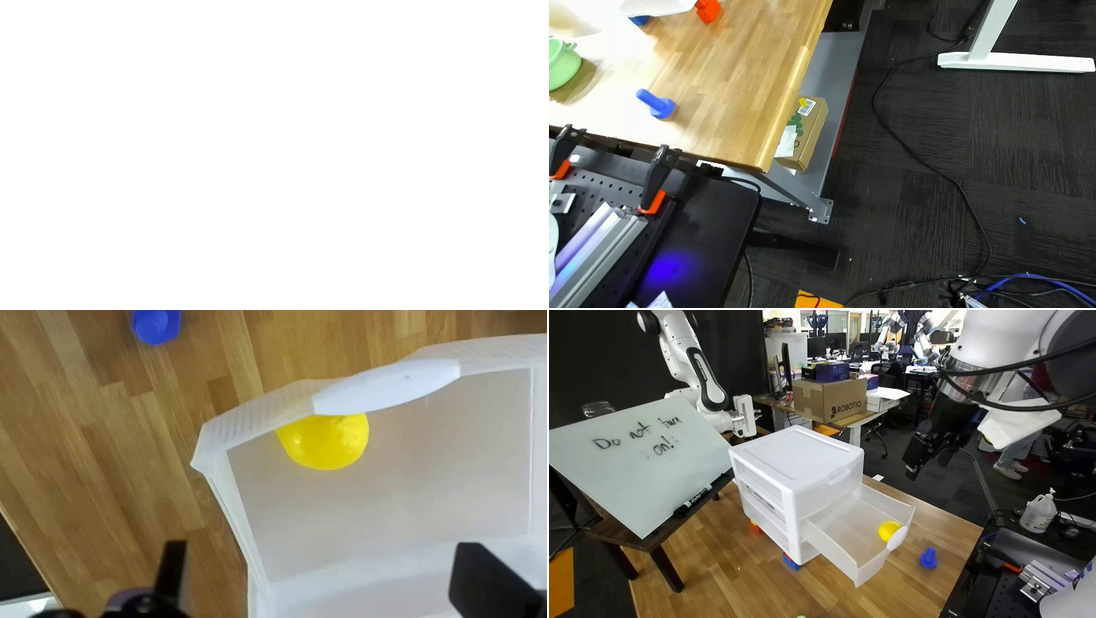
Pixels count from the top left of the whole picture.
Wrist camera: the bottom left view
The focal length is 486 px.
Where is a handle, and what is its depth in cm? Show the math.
Position in the image: (385, 385)
Edges: (311, 407), (459, 367)
Apparent size = sqrt((459 - 311)**2 + (407 - 367)**2) = 153 px
Actual size ~ 8.6 cm
Depth = focal length * actual size / apparent size = 486 * 8.6 / 153 = 27.3 cm
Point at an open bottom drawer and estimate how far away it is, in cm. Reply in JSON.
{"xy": [437, 484], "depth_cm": 39.7}
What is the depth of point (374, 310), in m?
0.46
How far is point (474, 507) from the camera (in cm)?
40.7
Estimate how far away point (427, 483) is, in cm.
39.7
